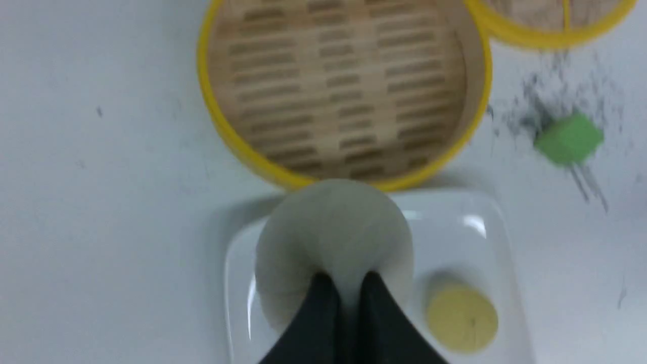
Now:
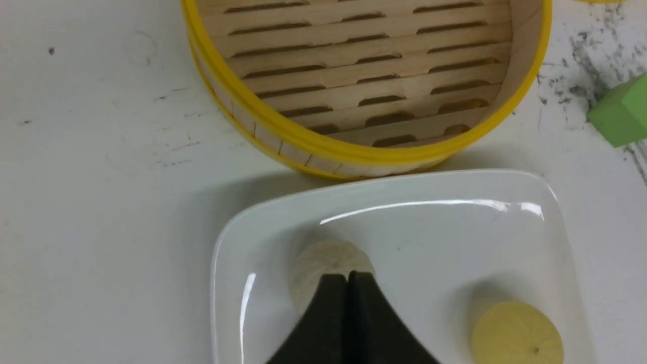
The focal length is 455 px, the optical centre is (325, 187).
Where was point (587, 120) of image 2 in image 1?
[534, 145]
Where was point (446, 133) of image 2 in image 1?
[409, 166]
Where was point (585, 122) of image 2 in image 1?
[532, 146]
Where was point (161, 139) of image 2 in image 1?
[188, 176]
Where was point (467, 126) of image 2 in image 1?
[426, 160]
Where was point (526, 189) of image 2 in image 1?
[475, 210]
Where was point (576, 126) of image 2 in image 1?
[524, 150]
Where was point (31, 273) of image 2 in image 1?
[97, 280]
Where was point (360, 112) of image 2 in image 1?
[340, 152]
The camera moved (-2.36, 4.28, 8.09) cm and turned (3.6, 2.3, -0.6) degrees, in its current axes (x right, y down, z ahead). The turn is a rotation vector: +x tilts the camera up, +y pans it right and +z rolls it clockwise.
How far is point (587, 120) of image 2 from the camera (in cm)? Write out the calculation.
Same point in image 1: (534, 145)
Lens distortion: small
With the camera's turn undone = (534, 145) rotated by (-3.6, -2.3, 0.6) degrees = (512, 176)
Disparity in x = 512 - 587 = -75 px
Pixels from centre = 512 - 325 = 187 px
Depth = (focal length * move right - pixels from centre * move ahead) / disparity = (455 * (-2.36) - 187 * 8.09) / (-75) = (-1073.8 - 1512.83) / (-75) = -2586.63 / (-75) = 34.5 cm
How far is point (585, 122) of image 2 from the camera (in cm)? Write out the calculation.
Same point in image 1: (532, 146)
Lens distortion: small
With the camera's turn undone = (532, 146) rotated by (-3.6, -2.3, 0.6) degrees = (510, 177)
Disparity in x = 510 - 585 = -75 px
Pixels from centre = 510 - 325 = 185 px
Depth = (focal length * move right - pixels from centre * move ahead) / disparity = (455 * (-2.36) - 185 * 8.09) / (-75) = (-1073.8 - 1496.65) / (-75) = -2570.45 / (-75) = 34.3 cm
